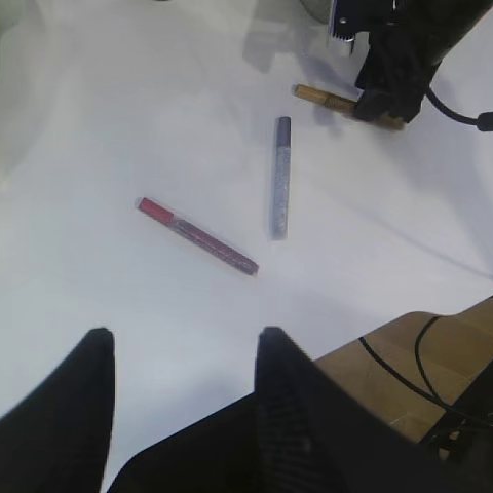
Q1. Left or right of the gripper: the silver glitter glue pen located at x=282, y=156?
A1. right

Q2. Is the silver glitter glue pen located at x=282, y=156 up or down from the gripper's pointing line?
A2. down

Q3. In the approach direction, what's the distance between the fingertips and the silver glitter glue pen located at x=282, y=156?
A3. approx. 41.0 centimeters

